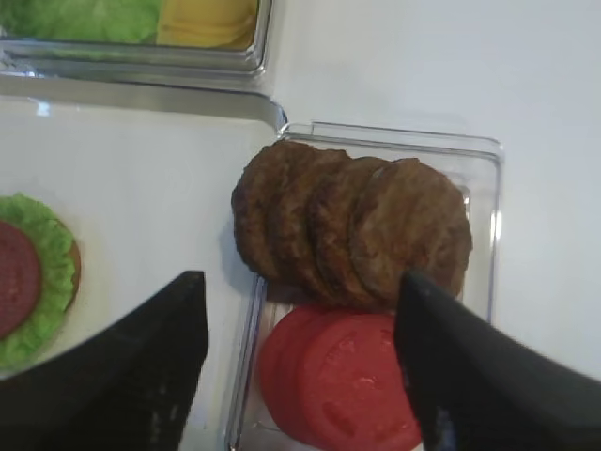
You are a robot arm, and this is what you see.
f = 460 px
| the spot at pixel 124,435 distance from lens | 7 centimetres. |
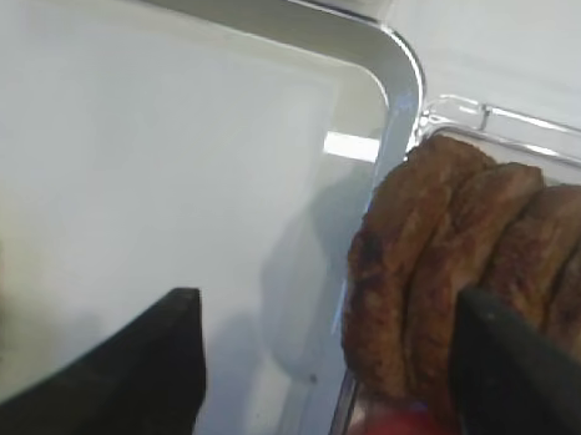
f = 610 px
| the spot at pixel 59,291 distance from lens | 24 centimetres. |
